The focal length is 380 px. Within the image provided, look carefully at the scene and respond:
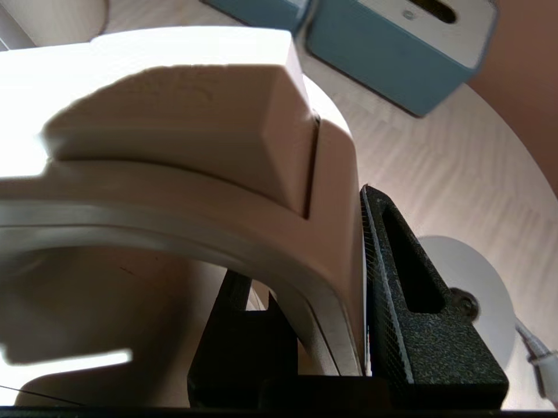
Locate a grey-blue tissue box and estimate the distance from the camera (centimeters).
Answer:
[399,51], 37.0 centimeters

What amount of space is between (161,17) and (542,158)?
557 mm

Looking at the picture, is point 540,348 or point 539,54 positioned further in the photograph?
point 539,54

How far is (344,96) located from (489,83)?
0.220 meters

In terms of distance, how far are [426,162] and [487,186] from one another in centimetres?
7.9

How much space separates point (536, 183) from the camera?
0.436m

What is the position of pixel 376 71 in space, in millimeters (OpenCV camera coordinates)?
(108, -151, 403)

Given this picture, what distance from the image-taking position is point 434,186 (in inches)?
15.86

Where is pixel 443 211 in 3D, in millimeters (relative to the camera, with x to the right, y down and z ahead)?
(178, 2, 394)

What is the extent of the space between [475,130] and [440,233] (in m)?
0.153

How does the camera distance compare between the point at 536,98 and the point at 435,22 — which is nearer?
the point at 435,22

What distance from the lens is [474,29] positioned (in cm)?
36.6

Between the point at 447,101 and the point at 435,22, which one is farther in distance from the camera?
the point at 447,101

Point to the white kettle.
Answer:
[200, 134]

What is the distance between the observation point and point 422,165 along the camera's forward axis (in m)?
0.410

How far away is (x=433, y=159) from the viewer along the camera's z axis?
0.416 metres

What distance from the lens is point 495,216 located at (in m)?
0.405

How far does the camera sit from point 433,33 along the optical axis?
0.352 meters

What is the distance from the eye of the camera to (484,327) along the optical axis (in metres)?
0.335
